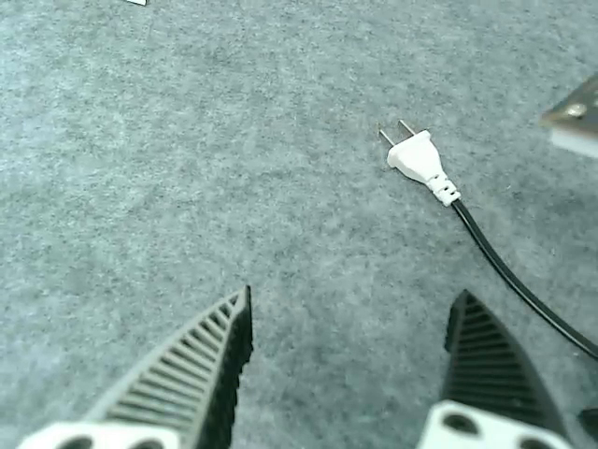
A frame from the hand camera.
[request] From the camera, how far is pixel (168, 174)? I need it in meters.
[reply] 0.183 meters.
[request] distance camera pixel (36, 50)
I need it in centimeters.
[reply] 20.6 centimeters.
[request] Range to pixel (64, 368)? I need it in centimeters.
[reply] 15.0 centimeters.
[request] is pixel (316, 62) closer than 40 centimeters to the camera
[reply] Yes.
